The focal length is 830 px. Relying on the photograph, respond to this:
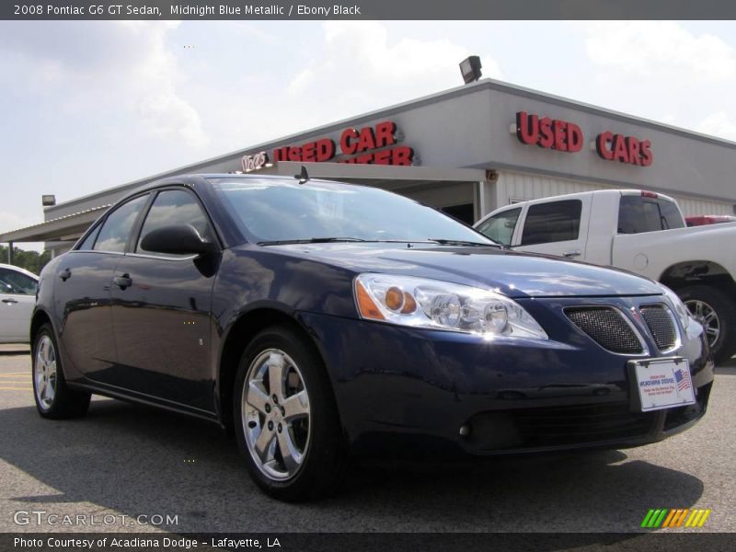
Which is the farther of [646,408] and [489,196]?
[489,196]

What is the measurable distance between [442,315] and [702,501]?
1.35m

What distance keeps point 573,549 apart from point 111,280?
3.13 m

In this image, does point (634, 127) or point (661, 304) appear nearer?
point (661, 304)

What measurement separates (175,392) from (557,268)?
201 cm

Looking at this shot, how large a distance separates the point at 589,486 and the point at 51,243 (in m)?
36.0

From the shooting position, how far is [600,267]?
3881mm

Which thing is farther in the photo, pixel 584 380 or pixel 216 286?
pixel 216 286

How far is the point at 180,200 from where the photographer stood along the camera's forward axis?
4648mm

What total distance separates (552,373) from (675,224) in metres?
6.75

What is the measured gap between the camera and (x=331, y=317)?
3244mm

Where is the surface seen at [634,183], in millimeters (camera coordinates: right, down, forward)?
(7201, -2500, 22406)

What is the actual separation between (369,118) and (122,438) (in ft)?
53.5

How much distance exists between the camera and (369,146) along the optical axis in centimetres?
2012

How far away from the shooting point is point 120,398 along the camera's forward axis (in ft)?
15.9

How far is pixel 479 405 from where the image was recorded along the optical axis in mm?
2953

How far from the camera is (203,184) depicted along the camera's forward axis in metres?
4.48

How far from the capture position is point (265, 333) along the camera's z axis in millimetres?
3547

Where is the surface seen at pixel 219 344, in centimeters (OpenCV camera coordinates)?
(-68, 31, 379)

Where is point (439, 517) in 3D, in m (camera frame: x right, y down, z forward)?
(0.27, 0.93, 3.19)

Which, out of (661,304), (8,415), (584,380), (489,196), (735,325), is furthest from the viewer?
(489,196)

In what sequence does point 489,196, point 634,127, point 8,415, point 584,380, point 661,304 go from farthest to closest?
point 634,127 > point 489,196 > point 8,415 > point 661,304 > point 584,380

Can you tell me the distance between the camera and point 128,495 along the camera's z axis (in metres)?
3.62
